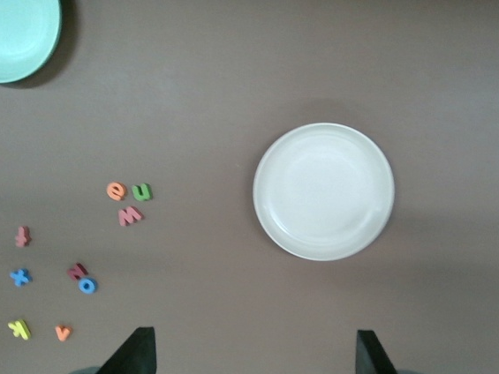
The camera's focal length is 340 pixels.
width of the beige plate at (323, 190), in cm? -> 20.1
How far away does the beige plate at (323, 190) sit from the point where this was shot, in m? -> 0.508
